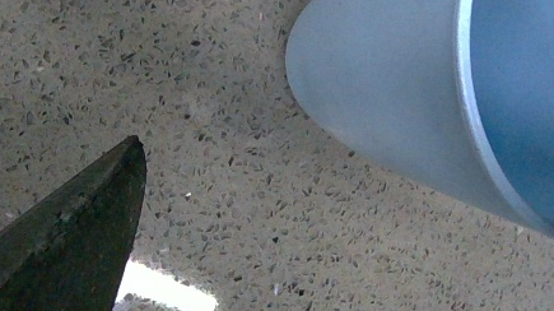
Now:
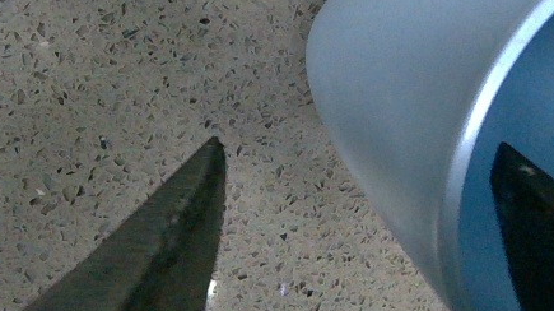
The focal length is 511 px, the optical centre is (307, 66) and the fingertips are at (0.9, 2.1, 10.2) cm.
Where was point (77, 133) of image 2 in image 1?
[81, 149]
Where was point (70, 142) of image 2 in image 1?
[76, 158]
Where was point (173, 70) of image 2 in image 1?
[168, 89]
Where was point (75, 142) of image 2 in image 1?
[80, 158]
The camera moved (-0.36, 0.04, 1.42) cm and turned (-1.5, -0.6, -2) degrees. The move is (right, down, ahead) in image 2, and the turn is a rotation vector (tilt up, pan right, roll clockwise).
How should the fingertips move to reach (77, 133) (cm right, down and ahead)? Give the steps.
Same point in image 1: (81, 149)
Lens distortion: small
Corrected for the turn = (81, 149) rotated by (1.5, 0.6, 2) degrees = (86, 127)
Parallax in x = 86 - 77 = 9 px, too small to triangulate
Estimated depth: about 13.7 cm
Right of the camera = (x - centre x) * depth / focal length = (77 - 307) * 13.7 / 511 = -6.2 cm
Down from the camera = (y - centre y) * depth / focal length = (133 - 66) * 13.7 / 511 = 1.8 cm
Offset = (right, down, depth) - fingertips = (-6.2, 1.8, 13.7) - (0.9, 2.1, 10.2) = (-7.1, -0.3, 3.5) cm
Is that point where the fingertips would close? no
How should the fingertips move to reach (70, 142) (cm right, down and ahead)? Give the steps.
Same point in image 1: (76, 158)
Lens distortion: small, but the point shifts too little to triangulate reliably
Estimated depth: about 13.6 cm
Right of the camera = (x - centre x) * depth / focal length = (70 - 307) * 13.6 / 511 = -6.3 cm
Down from the camera = (y - centre y) * depth / focal length = (142 - 66) * 13.6 / 511 = 2.0 cm
Offset = (right, down, depth) - fingertips = (-6.3, 2.0, 13.6) - (0.9, 2.1, 10.2) = (-7.2, -0.1, 3.4) cm
Is that point where the fingertips would close? no
